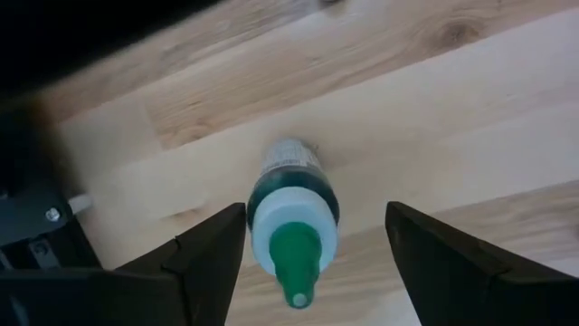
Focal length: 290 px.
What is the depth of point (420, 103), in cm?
16.5
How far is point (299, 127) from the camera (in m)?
0.184
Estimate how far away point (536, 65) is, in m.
0.148
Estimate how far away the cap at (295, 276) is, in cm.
9.2
